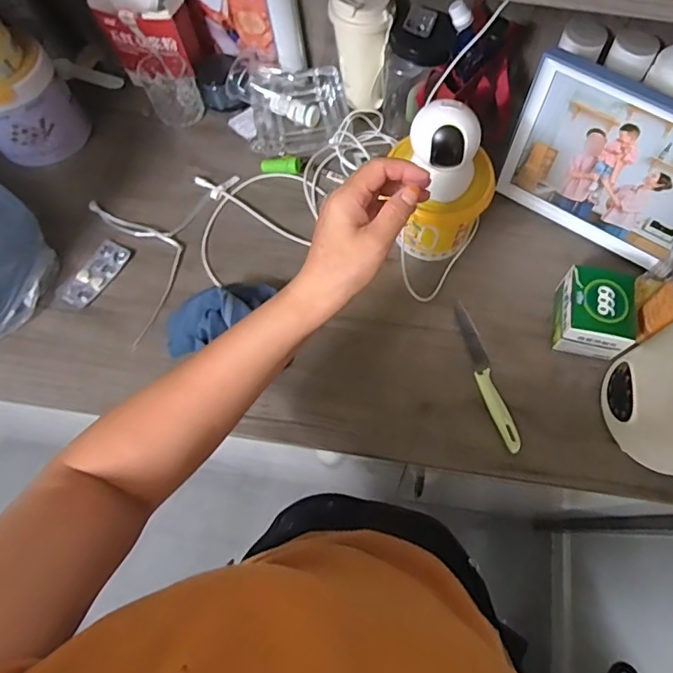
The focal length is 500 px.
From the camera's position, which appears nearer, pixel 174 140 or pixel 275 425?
pixel 275 425

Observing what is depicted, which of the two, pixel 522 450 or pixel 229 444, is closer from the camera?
pixel 522 450

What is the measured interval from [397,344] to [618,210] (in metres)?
0.35

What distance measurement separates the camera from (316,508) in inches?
23.19

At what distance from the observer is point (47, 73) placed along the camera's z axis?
2.303ft

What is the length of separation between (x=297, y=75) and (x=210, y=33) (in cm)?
14.6

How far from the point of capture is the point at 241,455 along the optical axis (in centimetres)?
153.9

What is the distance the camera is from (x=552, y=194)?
25.82 inches

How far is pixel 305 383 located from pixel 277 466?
0.96 metres

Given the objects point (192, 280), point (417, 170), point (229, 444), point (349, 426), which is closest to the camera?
point (417, 170)

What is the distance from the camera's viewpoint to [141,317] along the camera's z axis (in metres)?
0.68

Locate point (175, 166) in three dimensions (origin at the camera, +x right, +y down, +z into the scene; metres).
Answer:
(-0.237, -0.261, 0.779)

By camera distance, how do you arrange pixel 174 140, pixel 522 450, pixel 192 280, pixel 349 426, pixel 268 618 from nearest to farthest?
1. pixel 268 618
2. pixel 522 450
3. pixel 349 426
4. pixel 192 280
5. pixel 174 140

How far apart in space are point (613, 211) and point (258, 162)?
1.718ft

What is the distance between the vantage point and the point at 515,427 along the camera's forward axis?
58.3 cm

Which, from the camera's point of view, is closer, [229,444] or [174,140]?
[174,140]

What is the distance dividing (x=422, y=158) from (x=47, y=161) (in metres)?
0.59

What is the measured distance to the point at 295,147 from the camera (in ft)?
2.47

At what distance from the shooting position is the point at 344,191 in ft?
1.16

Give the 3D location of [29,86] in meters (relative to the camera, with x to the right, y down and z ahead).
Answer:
(-0.391, -0.329, 0.681)

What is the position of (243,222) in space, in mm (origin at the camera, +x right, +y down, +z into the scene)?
(-124, -164, 718)

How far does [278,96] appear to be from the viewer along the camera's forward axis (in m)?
0.75

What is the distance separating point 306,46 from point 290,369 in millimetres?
504
